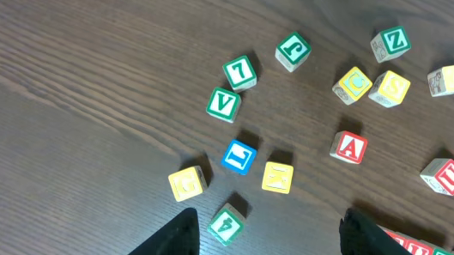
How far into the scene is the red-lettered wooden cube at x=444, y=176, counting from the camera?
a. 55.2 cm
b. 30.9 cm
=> b
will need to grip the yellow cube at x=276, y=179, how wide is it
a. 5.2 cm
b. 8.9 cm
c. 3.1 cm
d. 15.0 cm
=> c
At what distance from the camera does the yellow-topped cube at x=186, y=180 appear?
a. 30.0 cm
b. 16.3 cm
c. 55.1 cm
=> a
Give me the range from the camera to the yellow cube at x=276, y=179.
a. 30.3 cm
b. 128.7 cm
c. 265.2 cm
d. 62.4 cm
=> a
